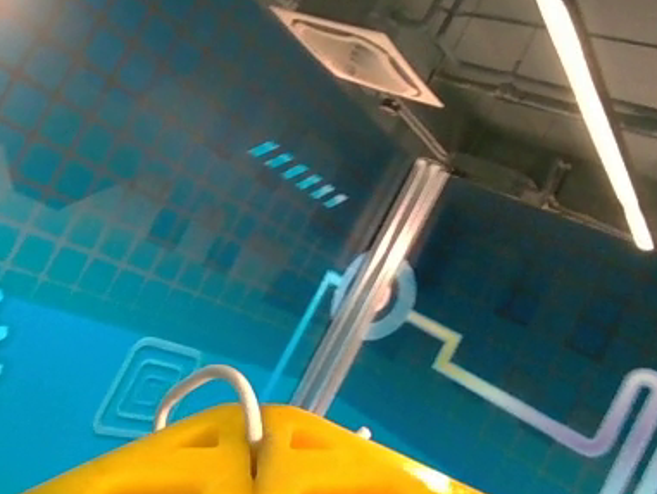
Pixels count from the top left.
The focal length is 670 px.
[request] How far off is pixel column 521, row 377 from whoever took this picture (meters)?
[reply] That's 0.828 meters.
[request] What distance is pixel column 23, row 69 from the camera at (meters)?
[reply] Somewhere near 0.469 meters.
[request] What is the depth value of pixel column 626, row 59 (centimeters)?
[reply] I'd say 356.9 centimeters.
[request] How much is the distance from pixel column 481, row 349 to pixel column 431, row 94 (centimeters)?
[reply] Approximately 332.9 centimeters.
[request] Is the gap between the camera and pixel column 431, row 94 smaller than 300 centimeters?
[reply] Nope.
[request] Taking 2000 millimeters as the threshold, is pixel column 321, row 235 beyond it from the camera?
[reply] Nope.
